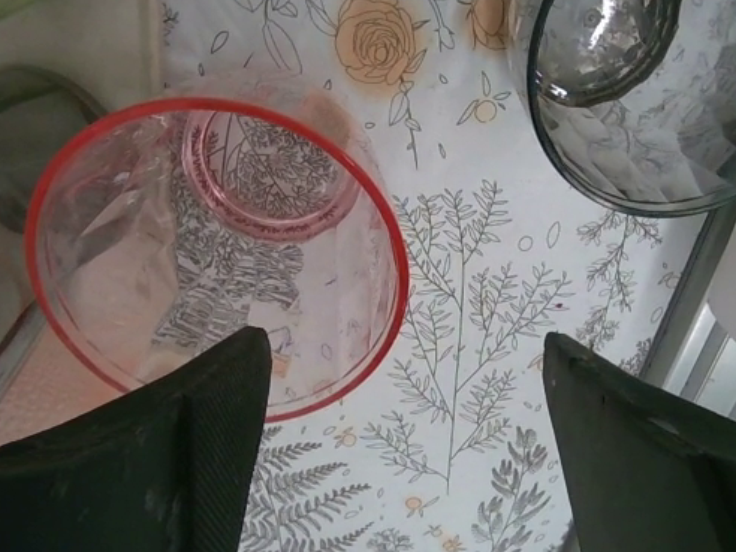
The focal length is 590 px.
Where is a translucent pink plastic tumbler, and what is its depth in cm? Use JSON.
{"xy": [207, 214], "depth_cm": 21.9}
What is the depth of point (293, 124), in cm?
11.4
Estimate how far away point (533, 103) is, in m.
0.126
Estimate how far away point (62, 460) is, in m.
0.067
